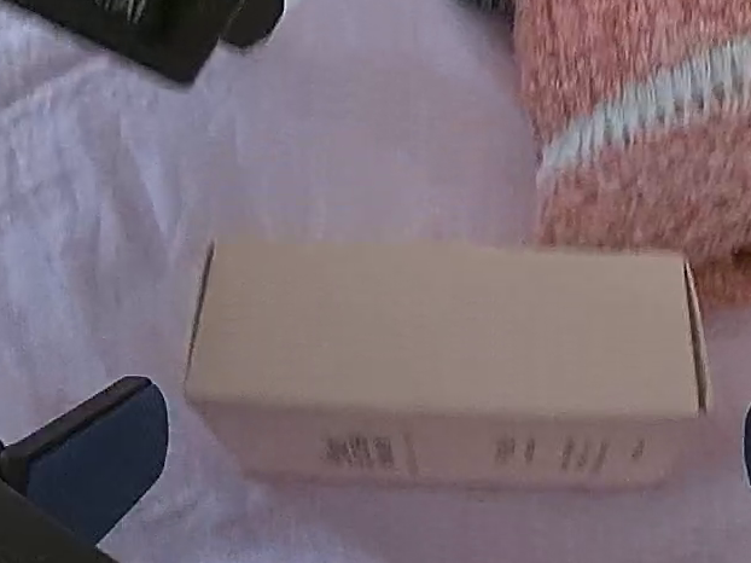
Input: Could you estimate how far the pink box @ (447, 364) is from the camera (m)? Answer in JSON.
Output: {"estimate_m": 0.13}
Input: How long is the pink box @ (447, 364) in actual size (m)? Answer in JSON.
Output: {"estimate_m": 0.08}
